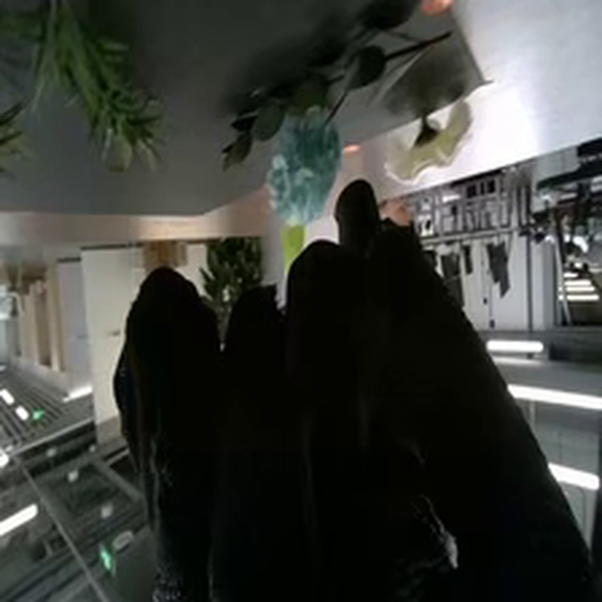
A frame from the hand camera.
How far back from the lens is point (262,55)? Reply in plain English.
Point (262,55) sits about 11.2 cm away.
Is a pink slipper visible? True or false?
false
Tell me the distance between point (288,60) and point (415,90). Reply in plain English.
Best guess: 6.4 cm.
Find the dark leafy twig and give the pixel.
(337,95)
